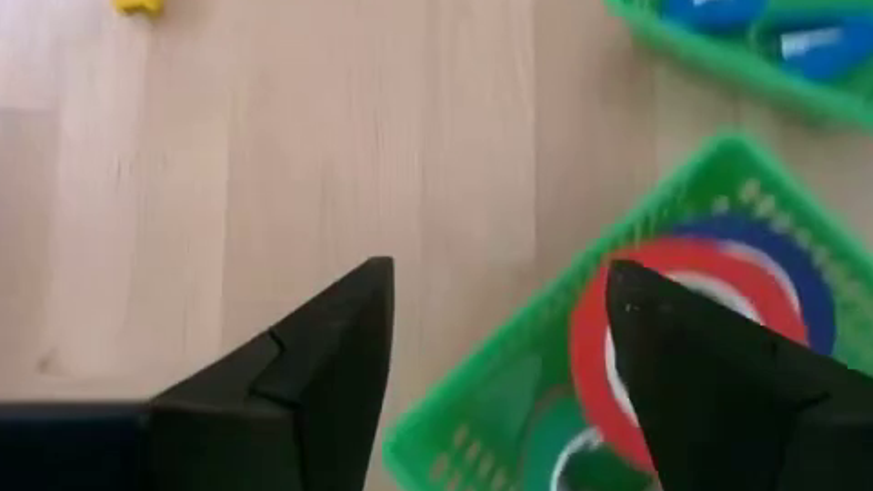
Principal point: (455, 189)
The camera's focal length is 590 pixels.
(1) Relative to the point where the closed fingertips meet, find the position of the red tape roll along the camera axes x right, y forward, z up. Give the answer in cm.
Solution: (5.4, 4.9, -0.1)
